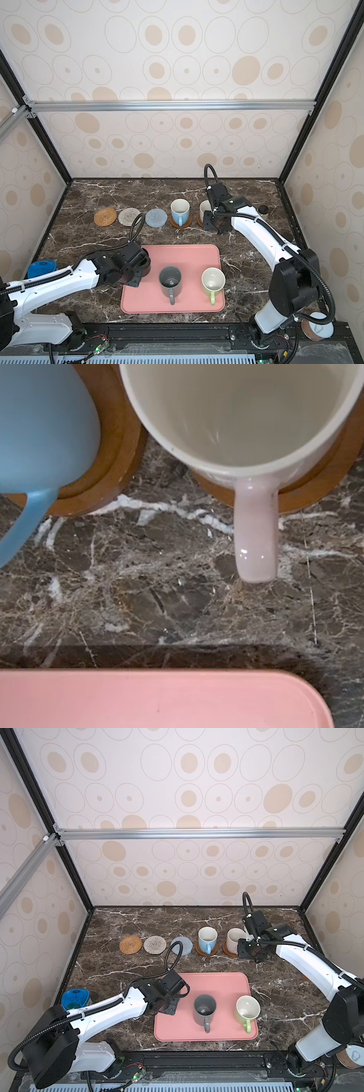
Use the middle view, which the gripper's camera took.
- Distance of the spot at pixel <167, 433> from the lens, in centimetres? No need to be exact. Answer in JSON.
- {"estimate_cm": 14}
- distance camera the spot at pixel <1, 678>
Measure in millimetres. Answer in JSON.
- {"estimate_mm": 275}
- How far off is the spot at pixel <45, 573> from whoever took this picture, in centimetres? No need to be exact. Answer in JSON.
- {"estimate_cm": 27}
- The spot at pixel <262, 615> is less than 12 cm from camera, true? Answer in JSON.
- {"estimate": false}
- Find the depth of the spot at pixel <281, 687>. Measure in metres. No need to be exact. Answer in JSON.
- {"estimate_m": 0.22}
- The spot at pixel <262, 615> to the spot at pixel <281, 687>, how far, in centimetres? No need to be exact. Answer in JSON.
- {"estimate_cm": 4}
